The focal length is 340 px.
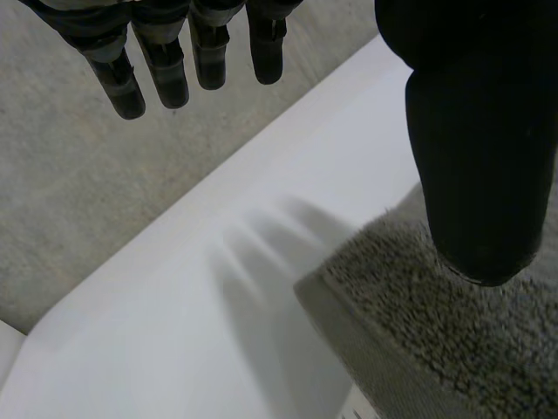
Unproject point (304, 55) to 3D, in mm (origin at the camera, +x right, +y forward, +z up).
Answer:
(43, 587, 270)

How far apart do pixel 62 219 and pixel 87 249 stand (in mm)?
60

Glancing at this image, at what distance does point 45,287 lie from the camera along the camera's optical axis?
1.757 ft

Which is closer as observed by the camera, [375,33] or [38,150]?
[38,150]

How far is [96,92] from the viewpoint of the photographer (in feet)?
1.605

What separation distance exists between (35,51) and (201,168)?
269 mm

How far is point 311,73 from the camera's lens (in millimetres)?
599

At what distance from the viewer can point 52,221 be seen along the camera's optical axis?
20.27 inches

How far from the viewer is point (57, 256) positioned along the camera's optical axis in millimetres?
531

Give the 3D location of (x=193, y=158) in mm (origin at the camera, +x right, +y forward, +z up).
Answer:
(-142, 566, 89)

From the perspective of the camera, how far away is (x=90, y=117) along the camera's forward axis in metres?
0.495

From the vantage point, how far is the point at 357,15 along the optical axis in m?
0.601

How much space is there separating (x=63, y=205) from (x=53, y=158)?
0.235ft

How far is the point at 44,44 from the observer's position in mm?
451

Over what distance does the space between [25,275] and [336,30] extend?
646mm

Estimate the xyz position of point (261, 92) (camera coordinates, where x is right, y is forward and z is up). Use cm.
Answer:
(-3.0, 57.8, 20.2)

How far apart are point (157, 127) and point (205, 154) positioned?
86 millimetres

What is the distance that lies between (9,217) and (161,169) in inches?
8.83

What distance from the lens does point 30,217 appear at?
1.648 feet

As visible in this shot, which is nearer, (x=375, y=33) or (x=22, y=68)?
(x=22, y=68)
